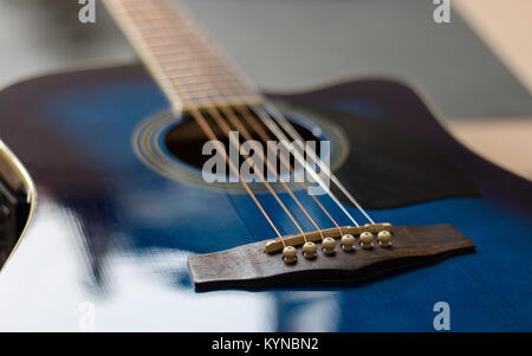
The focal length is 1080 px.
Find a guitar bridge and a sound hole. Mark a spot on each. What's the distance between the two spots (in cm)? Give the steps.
Guitar bridge: pixel (325, 264), depth: about 58.3 cm
Sound hole: pixel (196, 138), depth: about 73.5 cm
Offset in the image plane: about 10.8 cm
Depth offset = 73.5 - 58.3 = 15.2 cm
Total distance = sqrt(offset in the image plane^2 + depth offset^2) = sqrt(10.8^2 + 15.2^2) = 18.6 cm
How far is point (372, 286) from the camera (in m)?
0.579
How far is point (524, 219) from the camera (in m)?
0.643
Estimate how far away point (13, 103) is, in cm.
73.7
